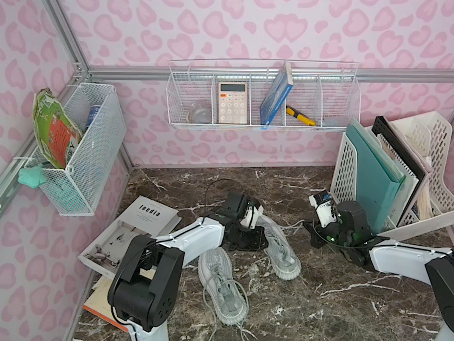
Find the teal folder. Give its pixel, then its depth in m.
(380, 179), 0.785 m
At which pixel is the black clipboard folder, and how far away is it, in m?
(381, 126), 0.910 m
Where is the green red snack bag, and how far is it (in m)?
(56, 133), 0.766 m
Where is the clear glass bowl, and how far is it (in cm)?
(200, 115), 94.6 cm
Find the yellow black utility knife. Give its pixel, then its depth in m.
(304, 118), 0.992 m
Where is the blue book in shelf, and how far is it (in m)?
(279, 89), 0.893 m
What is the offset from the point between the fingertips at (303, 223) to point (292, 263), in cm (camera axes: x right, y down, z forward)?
-3.7, 11.2, -3.1
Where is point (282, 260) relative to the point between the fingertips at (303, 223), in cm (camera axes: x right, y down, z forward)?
-6.4, 10.0, -3.8
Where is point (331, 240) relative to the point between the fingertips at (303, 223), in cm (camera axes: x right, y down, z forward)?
5.9, 3.3, -11.6
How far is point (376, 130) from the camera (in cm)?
94.2
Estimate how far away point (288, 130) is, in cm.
116.0
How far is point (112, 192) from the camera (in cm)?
116.7
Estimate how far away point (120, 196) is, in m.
1.206
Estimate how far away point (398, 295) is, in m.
0.907
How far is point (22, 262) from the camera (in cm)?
74.7
